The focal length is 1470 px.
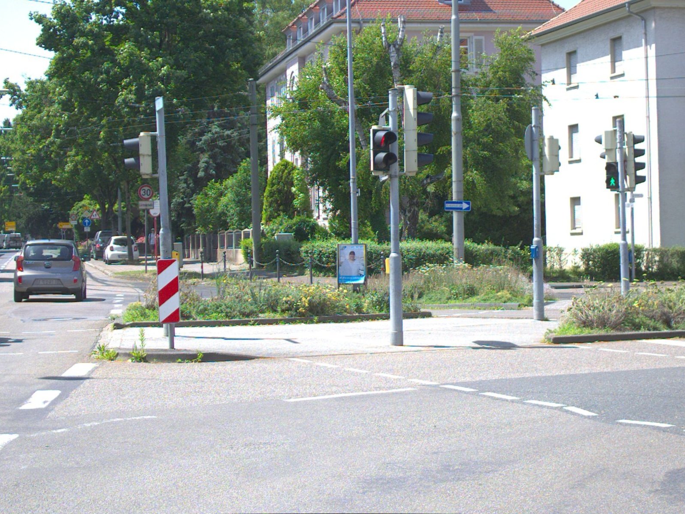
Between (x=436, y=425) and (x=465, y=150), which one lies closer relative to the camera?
(x=436, y=425)

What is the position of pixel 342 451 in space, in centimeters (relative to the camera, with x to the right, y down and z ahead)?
(0, 133, 1008)

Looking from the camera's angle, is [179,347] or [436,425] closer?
[436,425]

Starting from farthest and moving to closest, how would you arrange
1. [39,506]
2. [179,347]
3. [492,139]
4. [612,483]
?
1. [492,139]
2. [179,347]
3. [612,483]
4. [39,506]

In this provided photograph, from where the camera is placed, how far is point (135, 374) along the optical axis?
15.4 metres

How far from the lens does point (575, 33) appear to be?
58898 millimetres

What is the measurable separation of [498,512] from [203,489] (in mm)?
1837

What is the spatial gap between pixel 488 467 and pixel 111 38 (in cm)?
4446

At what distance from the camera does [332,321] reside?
23.9 metres

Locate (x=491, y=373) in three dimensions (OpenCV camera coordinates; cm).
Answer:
(157, 122, 1549)

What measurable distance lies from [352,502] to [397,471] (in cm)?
104

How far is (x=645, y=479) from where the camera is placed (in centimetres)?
907

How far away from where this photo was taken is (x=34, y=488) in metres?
8.67

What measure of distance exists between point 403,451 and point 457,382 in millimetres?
4626

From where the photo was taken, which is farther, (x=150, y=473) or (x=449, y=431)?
(x=449, y=431)

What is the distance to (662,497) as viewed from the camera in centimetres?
840

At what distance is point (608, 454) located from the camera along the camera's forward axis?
999 centimetres

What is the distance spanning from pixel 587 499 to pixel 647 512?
0.45m

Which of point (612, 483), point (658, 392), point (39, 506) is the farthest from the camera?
point (658, 392)

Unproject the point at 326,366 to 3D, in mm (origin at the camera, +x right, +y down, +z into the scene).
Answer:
(-176, 1217, 16442)

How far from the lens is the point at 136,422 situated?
38.1ft

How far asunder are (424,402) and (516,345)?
20.8 feet

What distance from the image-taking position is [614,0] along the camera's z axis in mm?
57348
